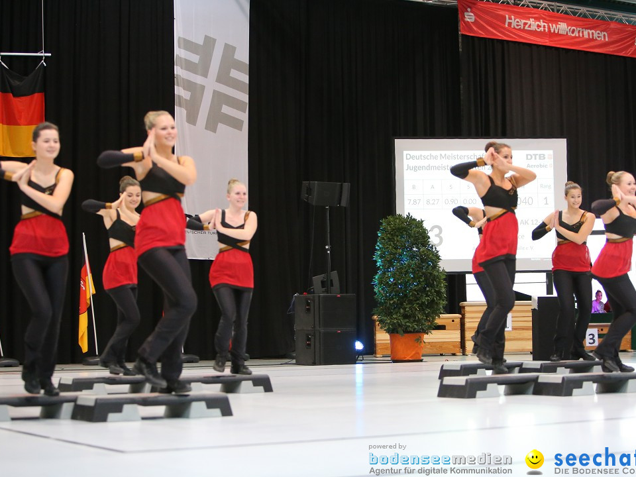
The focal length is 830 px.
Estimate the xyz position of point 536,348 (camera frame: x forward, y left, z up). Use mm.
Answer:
(9560, -2513, -1258)

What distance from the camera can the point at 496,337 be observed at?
5.66m

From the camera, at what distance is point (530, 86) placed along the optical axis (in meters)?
13.8

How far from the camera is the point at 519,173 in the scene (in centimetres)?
542

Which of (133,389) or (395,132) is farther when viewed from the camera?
(395,132)

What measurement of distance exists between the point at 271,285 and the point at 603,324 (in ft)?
16.6

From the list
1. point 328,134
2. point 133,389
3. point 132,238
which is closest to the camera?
point 133,389

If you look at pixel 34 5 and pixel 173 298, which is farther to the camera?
pixel 34 5

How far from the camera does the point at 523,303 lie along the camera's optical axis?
12.0 metres

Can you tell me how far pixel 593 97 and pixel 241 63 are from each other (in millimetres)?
6375

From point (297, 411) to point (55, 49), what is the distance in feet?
26.0

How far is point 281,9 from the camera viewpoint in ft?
40.1

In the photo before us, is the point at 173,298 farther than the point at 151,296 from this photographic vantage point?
No

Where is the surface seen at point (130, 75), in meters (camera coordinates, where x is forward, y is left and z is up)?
(11.05, 2.49, 2.15)

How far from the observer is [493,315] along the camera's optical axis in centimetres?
539

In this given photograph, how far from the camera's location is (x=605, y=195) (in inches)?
551

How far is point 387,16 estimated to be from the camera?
1307 cm

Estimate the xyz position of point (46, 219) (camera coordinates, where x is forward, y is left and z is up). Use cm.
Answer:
(405, 132, 9)

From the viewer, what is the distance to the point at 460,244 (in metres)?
11.8

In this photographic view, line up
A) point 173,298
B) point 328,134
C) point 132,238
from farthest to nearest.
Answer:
1. point 328,134
2. point 132,238
3. point 173,298

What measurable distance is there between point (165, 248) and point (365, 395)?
6.50ft

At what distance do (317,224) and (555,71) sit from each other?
5.03 metres

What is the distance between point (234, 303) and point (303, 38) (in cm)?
713
